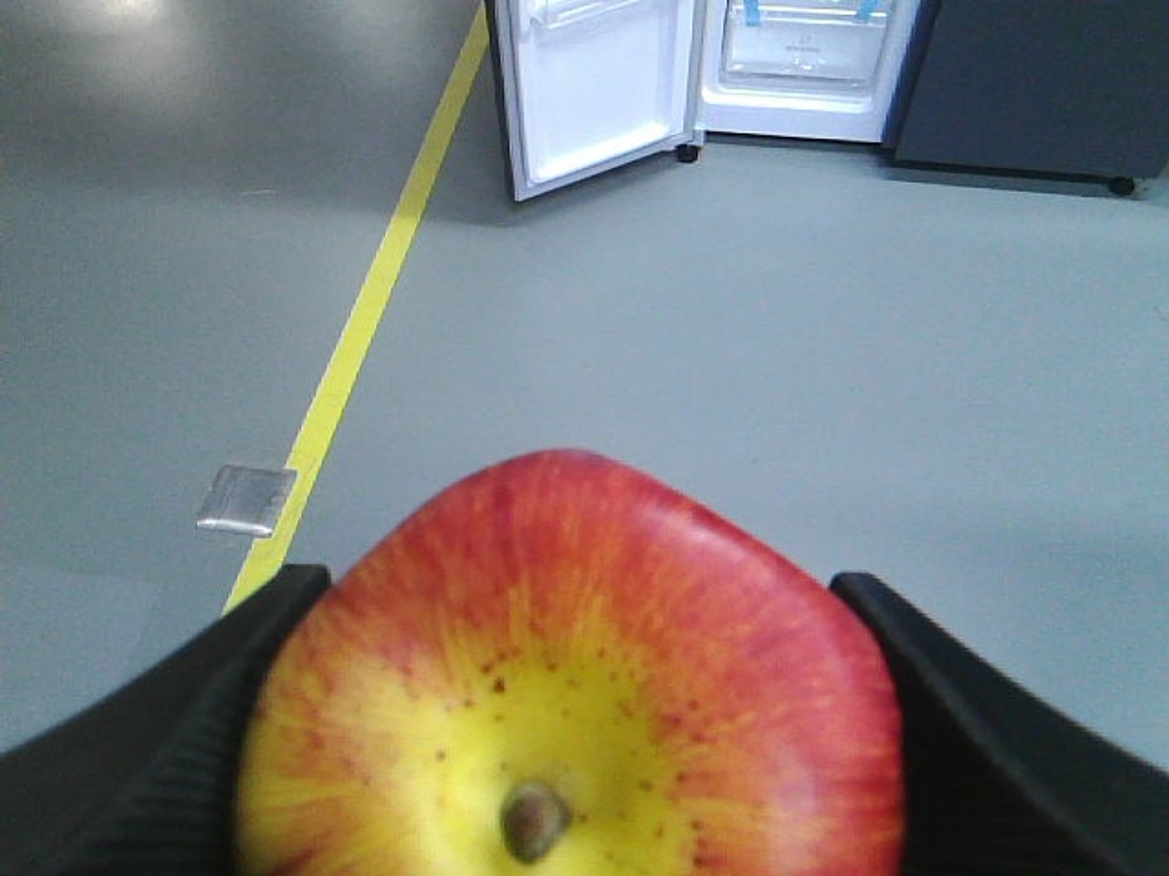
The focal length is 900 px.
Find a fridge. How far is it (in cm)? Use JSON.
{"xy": [607, 83], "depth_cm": 158.8}
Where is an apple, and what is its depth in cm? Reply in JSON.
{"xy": [570, 676], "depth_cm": 9.2}
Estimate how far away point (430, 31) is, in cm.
215.7
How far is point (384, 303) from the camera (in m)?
1.613
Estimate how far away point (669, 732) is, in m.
0.088
